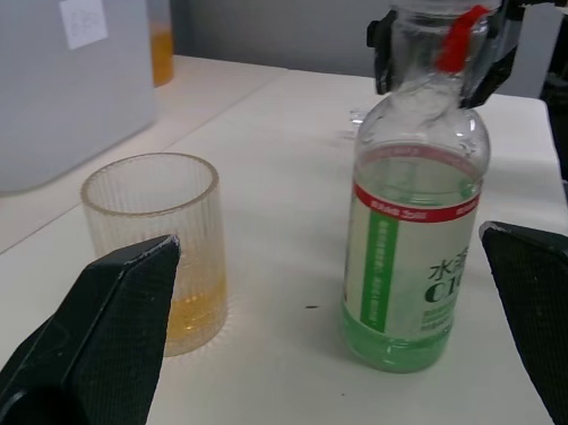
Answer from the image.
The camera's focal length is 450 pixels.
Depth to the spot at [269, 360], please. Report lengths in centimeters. 25.0 centimeters
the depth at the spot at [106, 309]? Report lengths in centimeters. 6.6 centimeters
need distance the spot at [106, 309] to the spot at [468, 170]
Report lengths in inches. 6.6 inches
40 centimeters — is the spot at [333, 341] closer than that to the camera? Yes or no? yes
